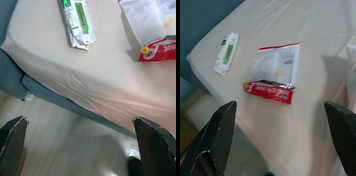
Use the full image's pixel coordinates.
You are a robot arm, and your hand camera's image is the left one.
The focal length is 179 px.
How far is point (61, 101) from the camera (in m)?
0.58
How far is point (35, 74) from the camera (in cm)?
44.4
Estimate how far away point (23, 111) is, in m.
0.75
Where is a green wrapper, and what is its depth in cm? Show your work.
Position in the image: (76, 19)
Endpoints: (65, 27), (90, 20)
Size in the image = √((90 - 65)² + (27 - 20)²) = 26 px
True size ≈ 5.3 cm
Distance from the camera = focal length · true size / size in the image = 179 · 5.3 / 26 = 36.5 cm
